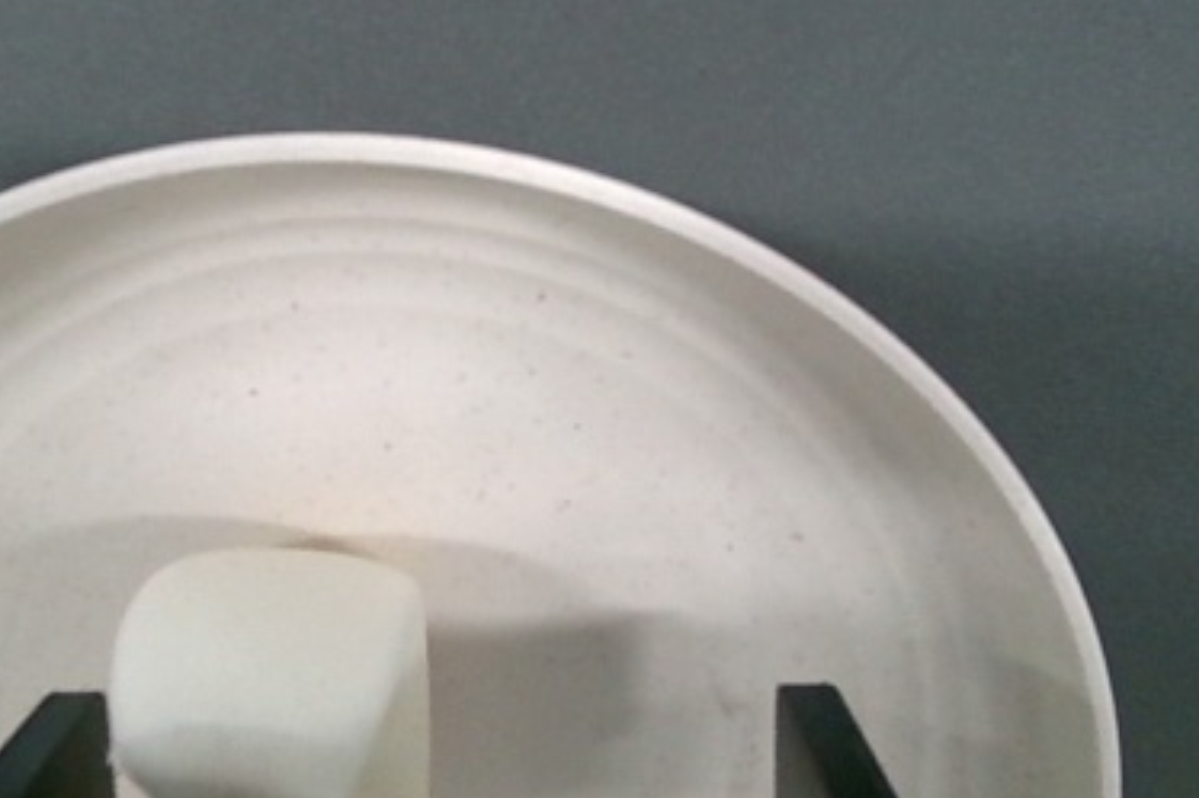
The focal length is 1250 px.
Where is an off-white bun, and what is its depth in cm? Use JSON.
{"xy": [280, 761], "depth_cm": 14.2}
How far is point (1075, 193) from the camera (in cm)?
16.4
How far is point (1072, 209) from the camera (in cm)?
16.4
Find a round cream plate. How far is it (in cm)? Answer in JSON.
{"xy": [453, 328], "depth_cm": 16.4}
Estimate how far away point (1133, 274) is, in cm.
16.7
